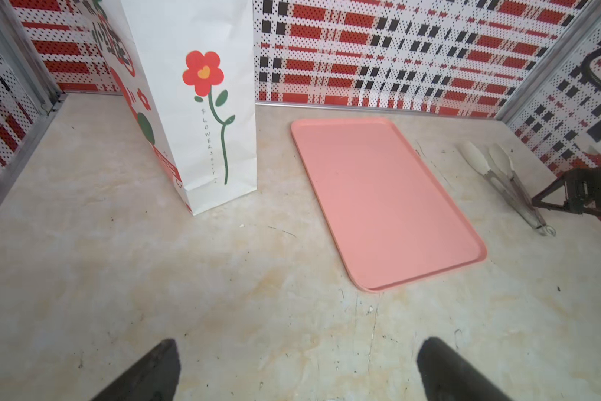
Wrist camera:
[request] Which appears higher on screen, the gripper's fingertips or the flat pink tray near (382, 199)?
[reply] In the photo, the flat pink tray near (382, 199) appears higher than the gripper's fingertips.
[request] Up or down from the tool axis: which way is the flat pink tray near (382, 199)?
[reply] Shift down.
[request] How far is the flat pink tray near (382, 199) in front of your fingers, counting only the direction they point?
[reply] 14.4 inches in the pointing direction.
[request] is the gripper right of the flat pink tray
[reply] no
